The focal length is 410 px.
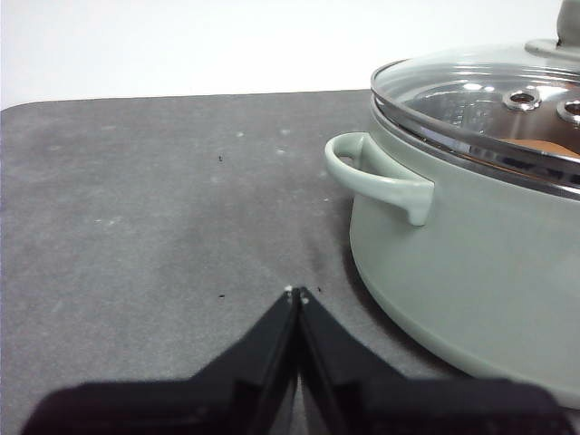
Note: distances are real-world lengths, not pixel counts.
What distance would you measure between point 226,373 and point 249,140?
492 millimetres

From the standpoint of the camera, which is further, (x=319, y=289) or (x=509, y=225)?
(x=319, y=289)

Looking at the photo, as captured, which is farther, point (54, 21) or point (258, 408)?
point (54, 21)

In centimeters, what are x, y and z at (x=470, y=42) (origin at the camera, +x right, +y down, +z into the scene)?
(32.0, -32.4, 76.1)

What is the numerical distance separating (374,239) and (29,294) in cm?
24.9

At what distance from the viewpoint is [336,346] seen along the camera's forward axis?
0.299 feet

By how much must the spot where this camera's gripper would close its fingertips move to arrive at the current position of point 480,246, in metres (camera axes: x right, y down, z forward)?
(0.085, -0.014, 0.057)

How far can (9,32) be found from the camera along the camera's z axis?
0.628m

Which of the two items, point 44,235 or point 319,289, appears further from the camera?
point 44,235

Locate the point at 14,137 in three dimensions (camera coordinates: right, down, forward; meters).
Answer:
(-0.375, -0.108, 0.550)

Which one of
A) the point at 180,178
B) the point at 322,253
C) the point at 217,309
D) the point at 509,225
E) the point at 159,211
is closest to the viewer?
the point at 509,225

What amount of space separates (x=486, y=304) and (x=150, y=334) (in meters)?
0.202

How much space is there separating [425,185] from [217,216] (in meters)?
0.238

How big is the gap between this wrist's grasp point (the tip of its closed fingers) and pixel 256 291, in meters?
0.178

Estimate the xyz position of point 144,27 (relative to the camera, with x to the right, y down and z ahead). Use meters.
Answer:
(-0.241, -0.303, 0.657)

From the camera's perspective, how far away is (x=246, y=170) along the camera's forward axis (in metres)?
0.476

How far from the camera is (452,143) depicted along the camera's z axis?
18.6cm

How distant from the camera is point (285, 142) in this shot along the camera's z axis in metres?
0.547

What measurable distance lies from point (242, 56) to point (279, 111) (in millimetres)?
137

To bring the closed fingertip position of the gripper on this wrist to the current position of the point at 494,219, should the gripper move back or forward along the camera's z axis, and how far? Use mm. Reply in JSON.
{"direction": "forward", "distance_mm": 48}

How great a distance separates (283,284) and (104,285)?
13.3 centimetres

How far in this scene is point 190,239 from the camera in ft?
1.179

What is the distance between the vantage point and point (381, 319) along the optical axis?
0.284 m

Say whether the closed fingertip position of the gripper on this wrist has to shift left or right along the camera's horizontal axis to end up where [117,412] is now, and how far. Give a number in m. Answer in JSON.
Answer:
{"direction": "left", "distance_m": 0.023}

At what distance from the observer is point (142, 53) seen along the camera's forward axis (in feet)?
2.214

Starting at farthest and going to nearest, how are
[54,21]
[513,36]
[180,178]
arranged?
[513,36] > [54,21] > [180,178]

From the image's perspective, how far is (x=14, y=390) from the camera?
0.234m
